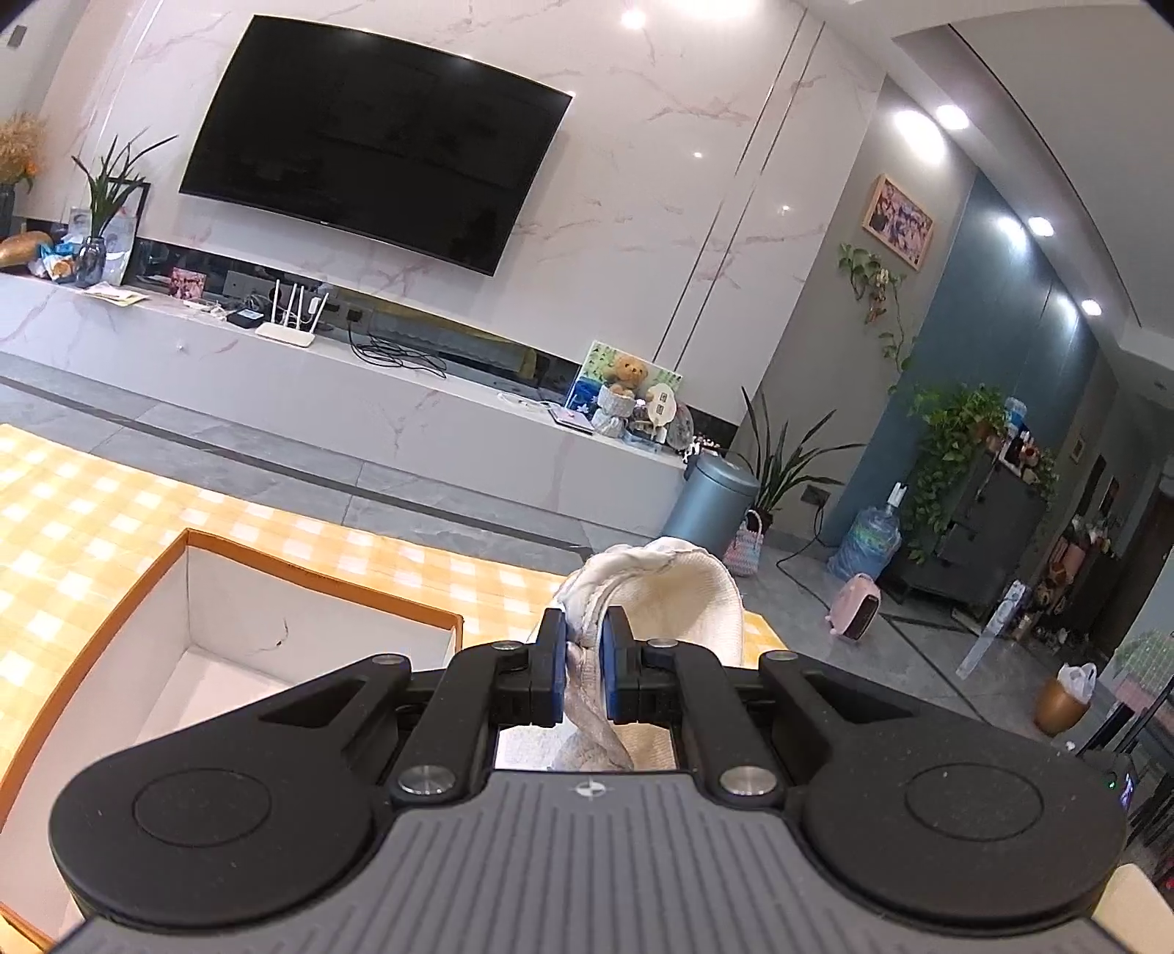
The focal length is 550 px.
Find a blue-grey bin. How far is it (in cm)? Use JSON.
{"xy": [719, 492], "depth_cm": 176.9}
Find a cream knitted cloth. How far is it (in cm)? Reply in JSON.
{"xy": [670, 591], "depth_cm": 15.0}
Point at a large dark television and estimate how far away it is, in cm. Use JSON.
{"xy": [405, 144], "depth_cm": 138.2}
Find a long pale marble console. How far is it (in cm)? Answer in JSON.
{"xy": [458, 432], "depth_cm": 167.9}
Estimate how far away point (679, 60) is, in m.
1.51
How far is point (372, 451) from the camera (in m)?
1.63
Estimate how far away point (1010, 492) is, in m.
2.46
